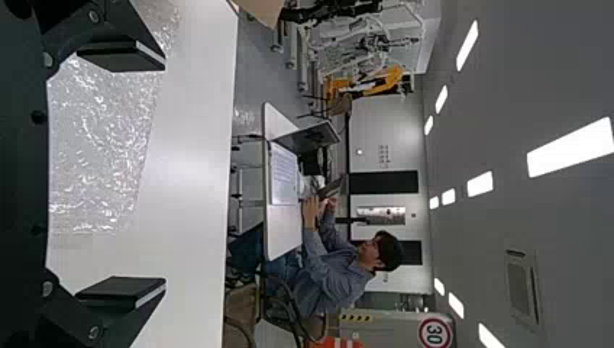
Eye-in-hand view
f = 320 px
Question: Can you tell how far the point at (60, 241) is from the camera?
Answer: 0.29 meters

Question: Between the point at (535, 64) and the point at (271, 192), which is nearer the lens?
Answer: the point at (271, 192)

Question: Which of the point at (385, 121) and the point at (566, 42) is at the front, depth-wise?
Answer: the point at (566, 42)

